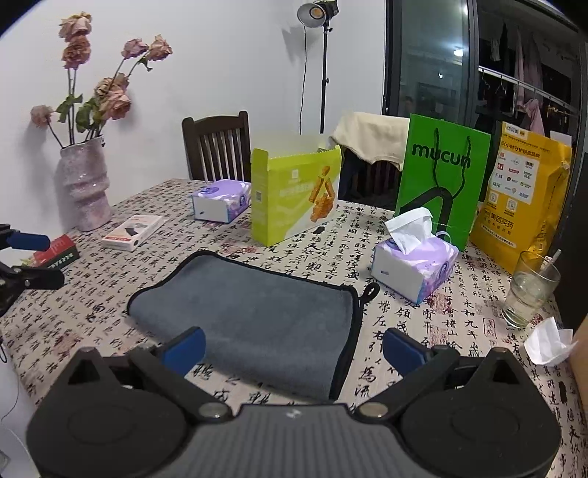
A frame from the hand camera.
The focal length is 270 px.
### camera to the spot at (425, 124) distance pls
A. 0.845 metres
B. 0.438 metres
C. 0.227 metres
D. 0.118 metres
B

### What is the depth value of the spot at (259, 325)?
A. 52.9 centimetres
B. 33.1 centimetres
B

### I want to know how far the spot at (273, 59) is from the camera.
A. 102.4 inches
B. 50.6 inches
B

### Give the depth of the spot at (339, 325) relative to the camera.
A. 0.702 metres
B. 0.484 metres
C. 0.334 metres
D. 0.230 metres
C

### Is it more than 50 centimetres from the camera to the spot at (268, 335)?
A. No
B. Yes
A

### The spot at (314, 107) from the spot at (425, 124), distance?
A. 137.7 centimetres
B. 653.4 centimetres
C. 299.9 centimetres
A

